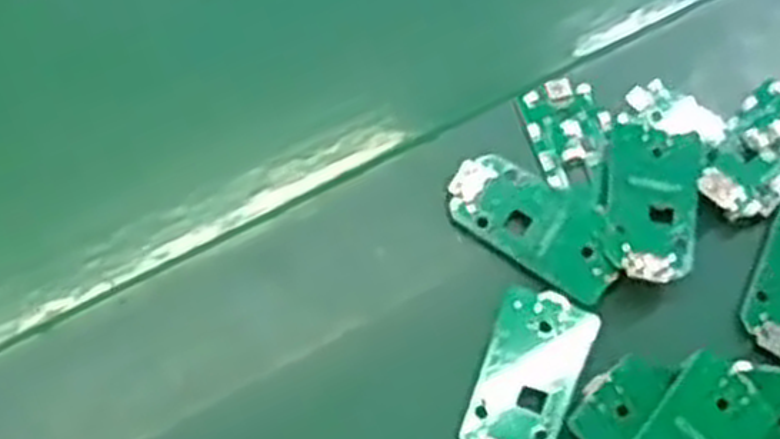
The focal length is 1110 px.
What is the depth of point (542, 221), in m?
0.391
